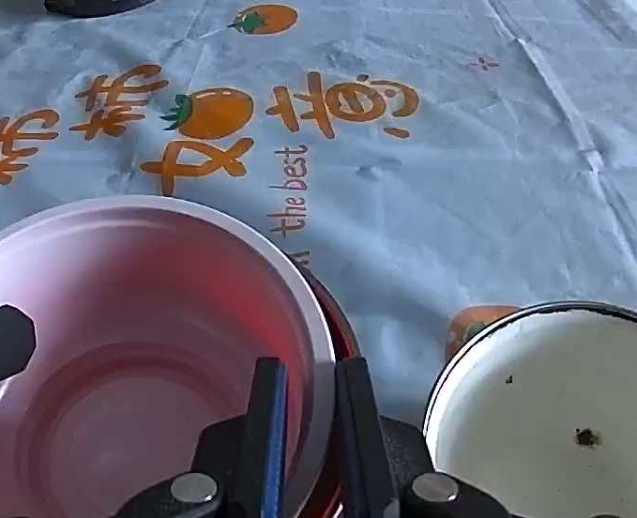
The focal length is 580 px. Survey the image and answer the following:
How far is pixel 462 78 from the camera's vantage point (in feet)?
1.20

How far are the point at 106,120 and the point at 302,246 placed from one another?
16.8 centimetres

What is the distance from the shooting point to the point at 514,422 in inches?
7.57

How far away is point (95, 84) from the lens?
368mm

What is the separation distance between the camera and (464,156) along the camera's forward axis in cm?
30.5

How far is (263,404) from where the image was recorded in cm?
10.3

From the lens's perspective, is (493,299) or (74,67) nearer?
(493,299)

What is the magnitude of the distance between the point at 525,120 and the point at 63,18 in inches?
16.24

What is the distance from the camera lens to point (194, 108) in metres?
0.34

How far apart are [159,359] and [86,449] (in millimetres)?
37

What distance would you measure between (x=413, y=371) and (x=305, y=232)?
0.281ft

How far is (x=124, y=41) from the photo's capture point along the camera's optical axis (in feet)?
1.37

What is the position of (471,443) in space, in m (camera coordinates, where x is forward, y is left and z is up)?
(0.188, -0.053, -0.064)

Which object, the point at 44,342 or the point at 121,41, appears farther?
the point at 121,41

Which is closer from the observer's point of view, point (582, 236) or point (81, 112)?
point (582, 236)

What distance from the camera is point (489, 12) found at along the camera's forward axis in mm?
451

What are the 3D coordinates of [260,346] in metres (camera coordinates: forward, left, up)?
(0.154, 0.016, -0.024)
